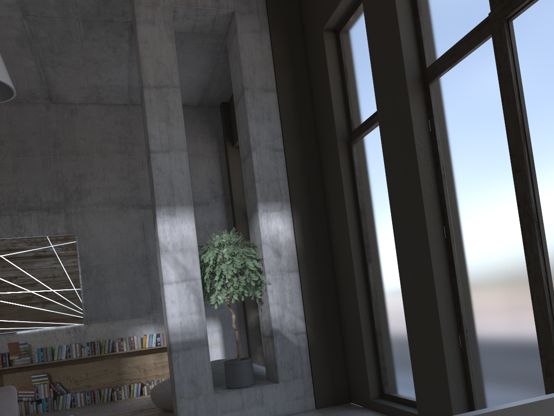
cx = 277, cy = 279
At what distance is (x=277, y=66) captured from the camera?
5.70m

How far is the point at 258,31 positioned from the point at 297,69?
0.63 m

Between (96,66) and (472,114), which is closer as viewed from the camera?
(472,114)

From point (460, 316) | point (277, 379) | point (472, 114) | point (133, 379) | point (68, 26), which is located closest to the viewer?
point (472, 114)

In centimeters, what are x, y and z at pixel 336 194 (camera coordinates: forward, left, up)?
(542, -68, 97)

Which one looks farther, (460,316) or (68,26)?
(68,26)

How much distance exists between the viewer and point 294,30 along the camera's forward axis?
5810mm

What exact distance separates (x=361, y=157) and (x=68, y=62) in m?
4.70

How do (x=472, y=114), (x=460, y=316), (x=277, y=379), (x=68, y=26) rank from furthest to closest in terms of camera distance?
1. (x=68, y=26)
2. (x=277, y=379)
3. (x=460, y=316)
4. (x=472, y=114)

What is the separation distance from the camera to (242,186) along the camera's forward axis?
29.0ft

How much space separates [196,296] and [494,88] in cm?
338

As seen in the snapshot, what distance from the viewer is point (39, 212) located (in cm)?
789

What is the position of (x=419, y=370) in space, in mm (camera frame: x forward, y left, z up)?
(4210, -1265, -804)

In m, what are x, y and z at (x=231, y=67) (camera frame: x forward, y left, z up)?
(5.96, 0.57, 2.66)

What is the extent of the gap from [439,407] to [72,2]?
606cm

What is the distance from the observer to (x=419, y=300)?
411cm

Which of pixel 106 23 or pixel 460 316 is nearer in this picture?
pixel 460 316

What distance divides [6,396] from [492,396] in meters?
3.31

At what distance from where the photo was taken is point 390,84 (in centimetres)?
421

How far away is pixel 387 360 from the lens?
5.10 metres

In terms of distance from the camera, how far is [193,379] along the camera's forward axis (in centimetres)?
507

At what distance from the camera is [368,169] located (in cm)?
511

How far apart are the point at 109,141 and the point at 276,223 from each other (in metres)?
4.45
